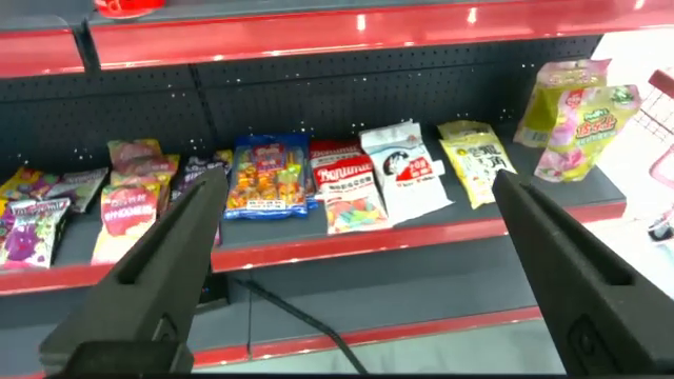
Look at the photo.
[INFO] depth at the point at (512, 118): 0.872 meters
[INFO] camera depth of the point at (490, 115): 0.857 meters
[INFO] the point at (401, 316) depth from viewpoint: 0.952 meters
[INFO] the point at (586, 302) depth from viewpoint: 0.078 meters
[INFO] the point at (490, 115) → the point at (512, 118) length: 0.066 meters
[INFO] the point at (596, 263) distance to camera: 0.084 meters
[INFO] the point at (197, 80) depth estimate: 0.689 meters
